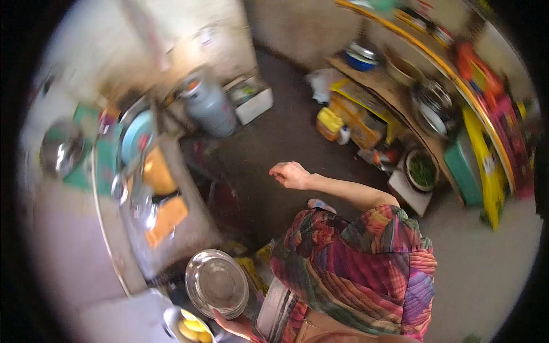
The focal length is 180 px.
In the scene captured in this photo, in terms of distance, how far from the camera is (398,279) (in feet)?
0.386

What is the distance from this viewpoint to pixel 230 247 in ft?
3.641

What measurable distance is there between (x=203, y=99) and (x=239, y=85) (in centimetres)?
44.5

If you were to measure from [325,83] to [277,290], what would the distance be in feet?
4.467

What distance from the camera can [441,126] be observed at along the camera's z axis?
54.9cm

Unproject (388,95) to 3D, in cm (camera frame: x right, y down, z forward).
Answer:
(53.2, -39.0, 68.7)

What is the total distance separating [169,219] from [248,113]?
1115mm

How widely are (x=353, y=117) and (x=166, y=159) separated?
122.9 cm

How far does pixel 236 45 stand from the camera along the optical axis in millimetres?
1093

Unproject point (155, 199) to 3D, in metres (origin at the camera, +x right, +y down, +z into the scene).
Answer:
(-0.518, 0.104, 0.577)

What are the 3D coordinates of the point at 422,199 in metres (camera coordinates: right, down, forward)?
(1.082, 0.194, 1.012)

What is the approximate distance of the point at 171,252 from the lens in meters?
0.557

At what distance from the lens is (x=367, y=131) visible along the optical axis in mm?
1146

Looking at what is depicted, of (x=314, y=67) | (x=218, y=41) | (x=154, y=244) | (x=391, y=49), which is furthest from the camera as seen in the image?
(x=314, y=67)

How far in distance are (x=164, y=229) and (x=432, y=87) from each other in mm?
1438

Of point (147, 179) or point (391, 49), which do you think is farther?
point (391, 49)

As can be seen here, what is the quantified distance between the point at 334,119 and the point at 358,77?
48.0 centimetres

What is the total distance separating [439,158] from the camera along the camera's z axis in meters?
0.647

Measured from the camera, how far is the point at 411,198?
3.416 ft

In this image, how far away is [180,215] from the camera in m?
0.582

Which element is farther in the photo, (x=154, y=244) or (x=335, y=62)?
(x=335, y=62)

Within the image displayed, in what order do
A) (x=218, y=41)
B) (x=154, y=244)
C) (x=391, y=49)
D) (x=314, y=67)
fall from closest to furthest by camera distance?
(x=154, y=244)
(x=391, y=49)
(x=218, y=41)
(x=314, y=67)

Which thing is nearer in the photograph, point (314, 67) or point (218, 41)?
point (218, 41)
